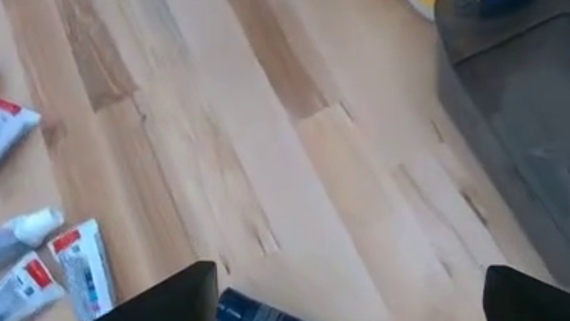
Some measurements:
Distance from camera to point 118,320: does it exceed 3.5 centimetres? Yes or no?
Yes
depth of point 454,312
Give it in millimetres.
293 millimetres from the camera.
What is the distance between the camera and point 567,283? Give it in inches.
About 11.0 inches.
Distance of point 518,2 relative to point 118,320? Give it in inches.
13.6 inches or so.
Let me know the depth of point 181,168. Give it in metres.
Maybe 0.364 metres.
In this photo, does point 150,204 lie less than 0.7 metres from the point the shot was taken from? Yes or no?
Yes
